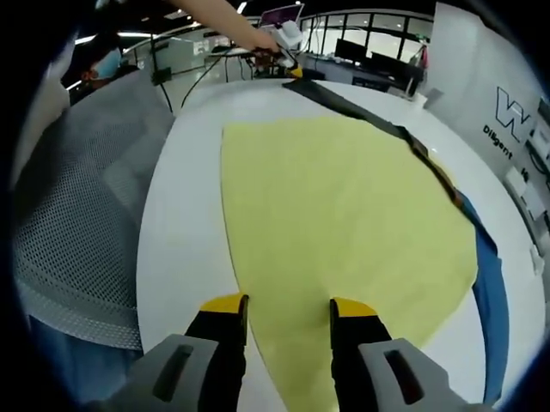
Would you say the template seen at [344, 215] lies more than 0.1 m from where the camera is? Yes.
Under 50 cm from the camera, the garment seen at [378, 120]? Yes.
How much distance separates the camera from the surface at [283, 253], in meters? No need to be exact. About 0.15 m.
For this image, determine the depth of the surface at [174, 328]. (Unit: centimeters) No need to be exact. About 10 cm.
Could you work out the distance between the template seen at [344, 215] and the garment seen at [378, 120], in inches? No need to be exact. About 12 in.
